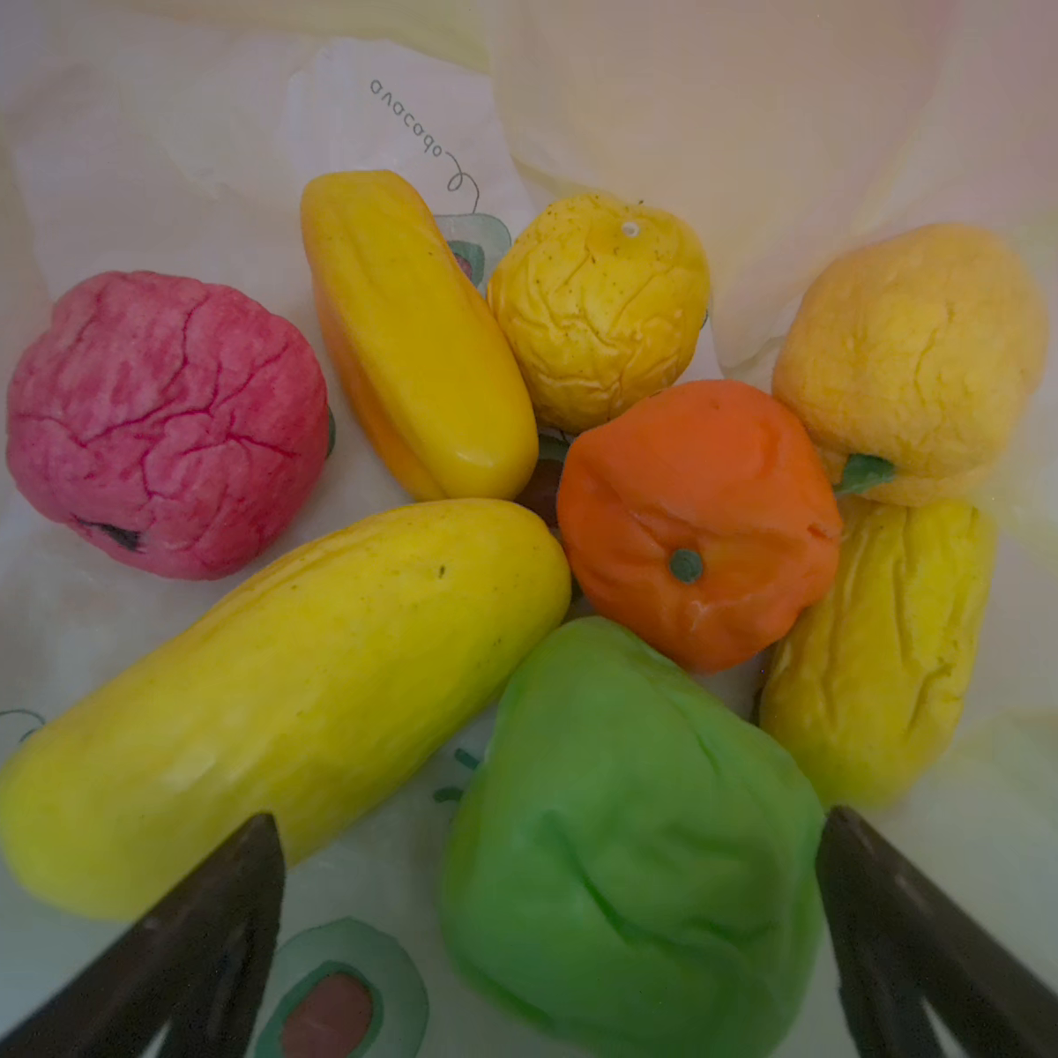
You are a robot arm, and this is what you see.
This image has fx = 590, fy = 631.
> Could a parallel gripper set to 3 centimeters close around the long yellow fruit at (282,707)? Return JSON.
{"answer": false}
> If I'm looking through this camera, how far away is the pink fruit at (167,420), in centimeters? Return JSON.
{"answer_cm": 12.7}
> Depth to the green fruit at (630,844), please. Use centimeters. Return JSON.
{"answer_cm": 10.1}
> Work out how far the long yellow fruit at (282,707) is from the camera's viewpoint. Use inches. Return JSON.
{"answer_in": 4.3}
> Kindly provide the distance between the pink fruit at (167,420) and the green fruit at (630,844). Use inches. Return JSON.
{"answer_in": 4.8}
